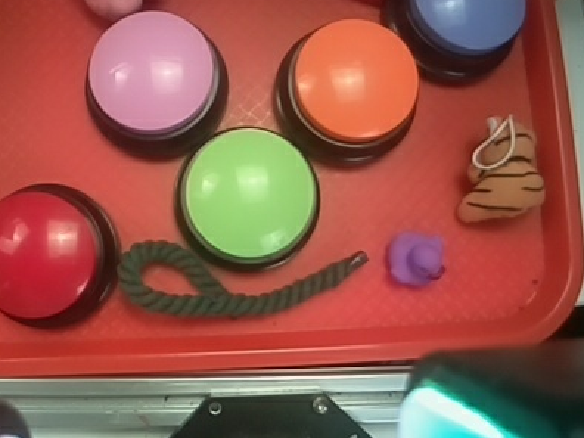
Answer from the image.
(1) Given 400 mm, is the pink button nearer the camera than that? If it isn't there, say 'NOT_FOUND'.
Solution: yes
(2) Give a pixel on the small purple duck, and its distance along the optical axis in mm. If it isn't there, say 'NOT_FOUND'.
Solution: [419, 260], 300 mm
